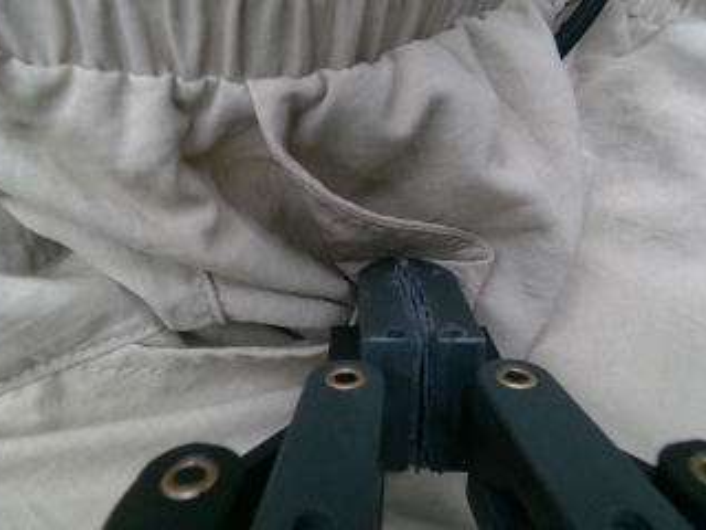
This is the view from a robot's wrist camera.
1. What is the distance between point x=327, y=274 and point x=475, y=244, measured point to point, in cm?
3.6 centimeters
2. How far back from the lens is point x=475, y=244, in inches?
4.5 inches
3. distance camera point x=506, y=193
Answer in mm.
106 millimeters
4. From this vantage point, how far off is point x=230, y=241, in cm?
9.7 centimeters
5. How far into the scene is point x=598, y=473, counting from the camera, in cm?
5.2 centimeters
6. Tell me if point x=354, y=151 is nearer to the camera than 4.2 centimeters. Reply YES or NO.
NO
